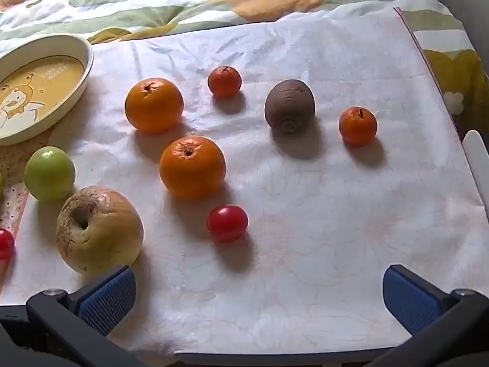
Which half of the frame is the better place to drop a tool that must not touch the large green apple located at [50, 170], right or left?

right

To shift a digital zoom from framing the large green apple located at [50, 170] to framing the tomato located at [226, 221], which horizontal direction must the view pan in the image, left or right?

right

